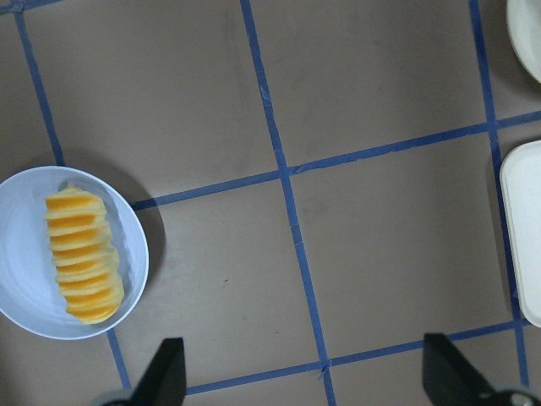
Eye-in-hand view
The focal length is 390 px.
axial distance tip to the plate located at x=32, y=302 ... 0.295 m
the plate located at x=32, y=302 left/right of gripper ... left
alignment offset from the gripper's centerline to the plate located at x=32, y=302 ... left by 0.297 m and down by 0.093 m
